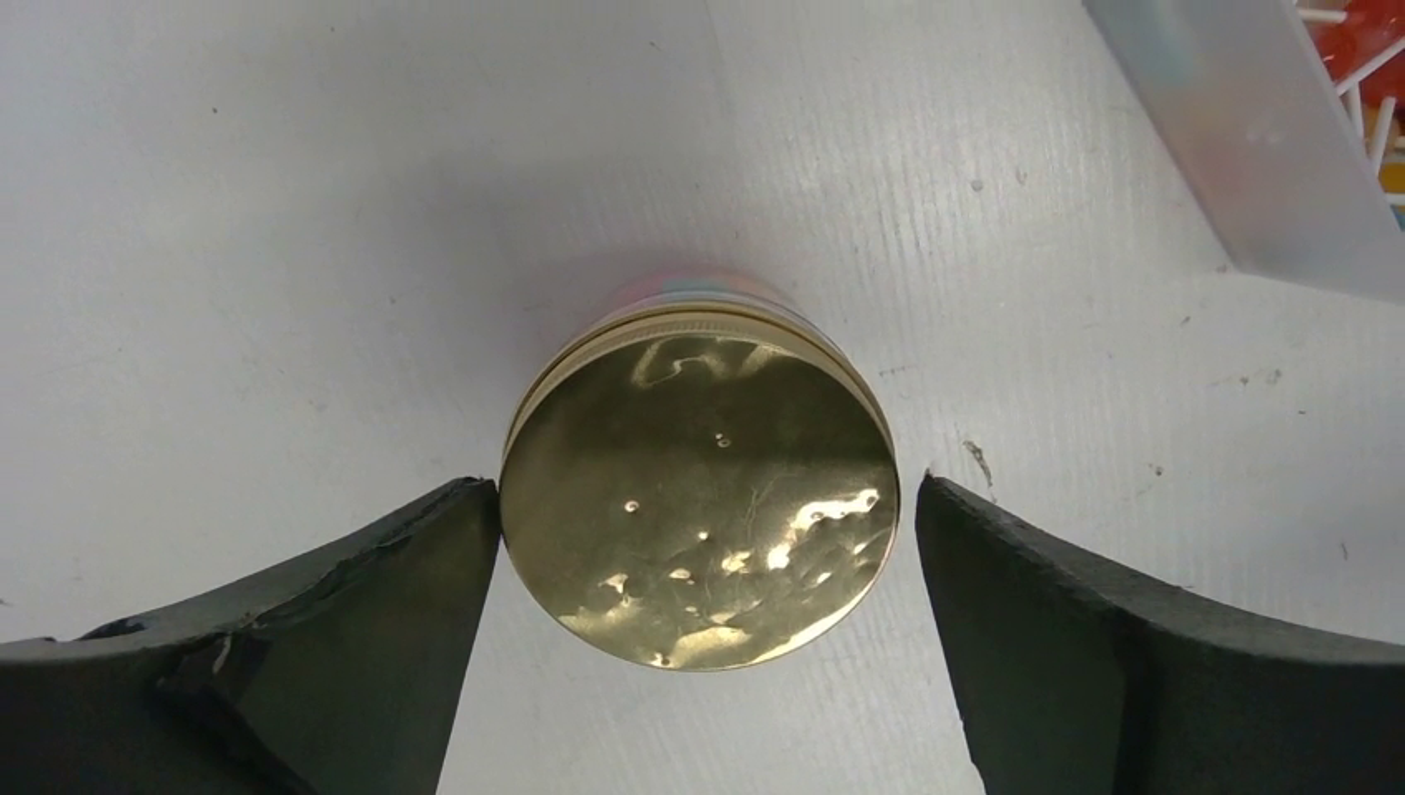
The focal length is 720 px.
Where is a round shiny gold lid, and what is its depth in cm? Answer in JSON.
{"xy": [700, 472], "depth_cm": 13.9}
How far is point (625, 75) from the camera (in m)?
0.18
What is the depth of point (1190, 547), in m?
0.23
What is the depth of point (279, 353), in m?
0.21
